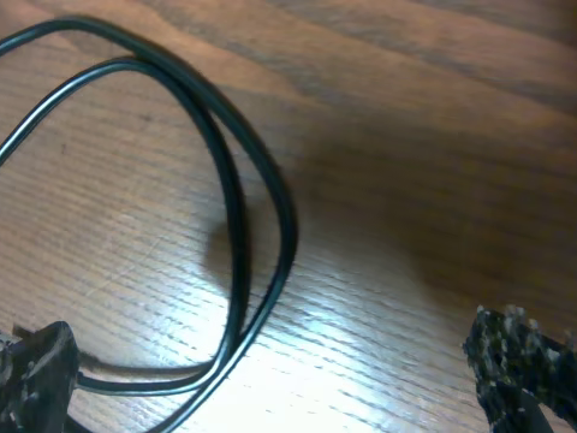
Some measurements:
- Range to the spot at [453, 322]? Give it in centimetres.
- 11.4 cm
- Is the spot at [90, 194] farther from the camera than the spot at [441, 57], or is it the other way around?
- the spot at [90, 194]
- Tell me the distance between the camera and the spot at [576, 345]. Give it in centimetres.
- 10.7 cm
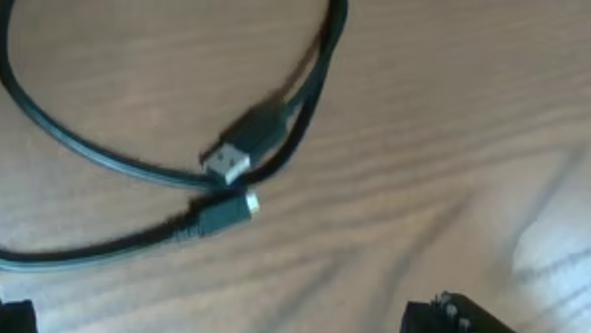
- Range to the spot at [40, 114]? Give it in centimetres.
- 20.2 cm
- Tell me the distance between the camera and the spot at [220, 28]. Give it in centimetres.
- 24.5 cm
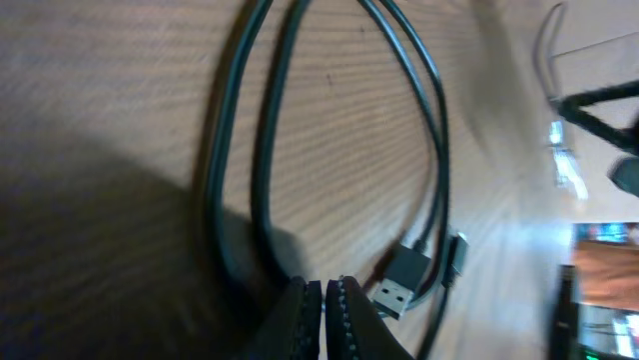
- Range to the spot at [444, 17]? Give it in centimetres.
- 23.1 cm
- Tell me the distance between the camera and the spot at [526, 330]. Give it in centimetres.
- 31.6 cm
